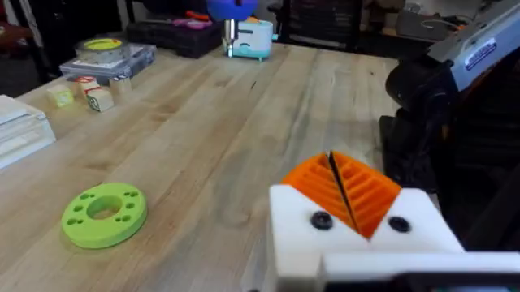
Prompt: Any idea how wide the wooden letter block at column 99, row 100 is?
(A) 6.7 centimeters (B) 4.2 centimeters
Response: (B) 4.2 centimeters

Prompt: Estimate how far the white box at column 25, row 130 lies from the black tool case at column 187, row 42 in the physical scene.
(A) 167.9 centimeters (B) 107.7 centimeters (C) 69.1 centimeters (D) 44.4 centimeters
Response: (D) 44.4 centimeters

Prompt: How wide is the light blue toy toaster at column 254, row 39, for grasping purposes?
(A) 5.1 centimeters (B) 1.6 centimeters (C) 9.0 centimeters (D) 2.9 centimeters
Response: (C) 9.0 centimeters

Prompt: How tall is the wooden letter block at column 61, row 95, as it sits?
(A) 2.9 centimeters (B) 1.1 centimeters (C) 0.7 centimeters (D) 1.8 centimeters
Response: (A) 2.9 centimeters

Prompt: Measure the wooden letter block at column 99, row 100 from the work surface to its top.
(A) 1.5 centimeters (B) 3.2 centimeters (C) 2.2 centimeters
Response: (B) 3.2 centimeters

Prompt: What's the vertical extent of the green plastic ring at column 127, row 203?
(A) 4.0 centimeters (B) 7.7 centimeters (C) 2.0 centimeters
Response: (C) 2.0 centimeters

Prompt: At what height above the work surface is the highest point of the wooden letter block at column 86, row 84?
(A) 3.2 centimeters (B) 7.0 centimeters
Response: (A) 3.2 centimeters

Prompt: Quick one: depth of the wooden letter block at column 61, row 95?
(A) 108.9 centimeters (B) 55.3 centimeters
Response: (B) 55.3 centimeters

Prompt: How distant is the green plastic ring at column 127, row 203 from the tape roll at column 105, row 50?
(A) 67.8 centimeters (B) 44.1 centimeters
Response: (B) 44.1 centimeters

